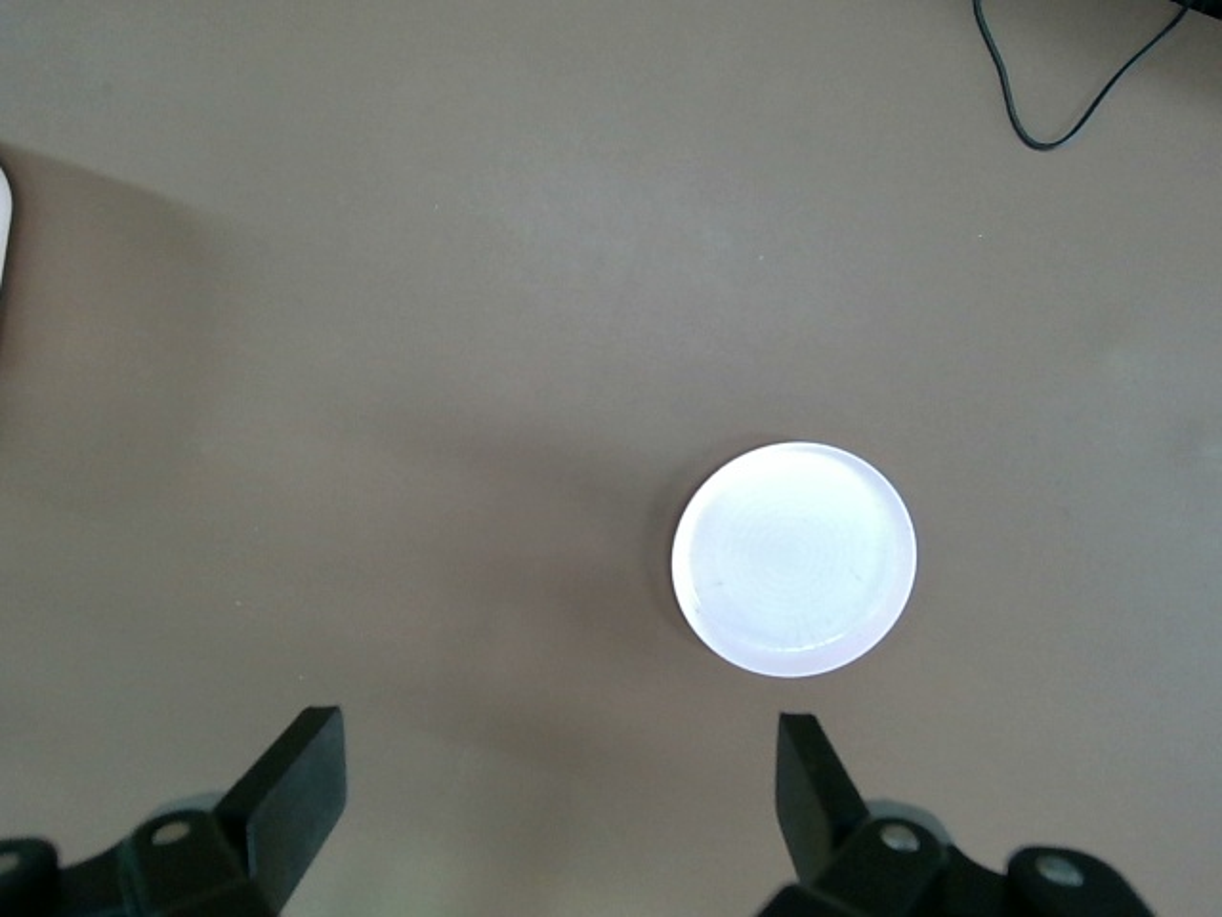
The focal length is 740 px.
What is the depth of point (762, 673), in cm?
57.9
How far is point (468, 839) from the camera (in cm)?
62.2
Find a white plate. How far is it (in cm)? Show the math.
Position in the image: (795, 543)
Edges: (673, 559), (915, 559)
Size in pixels = 915 - 673 = 242 px
Actual size: about 18.5 cm
Depth = focal length * actual size / size in pixels = 740 * 18.5 / 242 = 56.6 cm
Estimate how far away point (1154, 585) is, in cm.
57.5
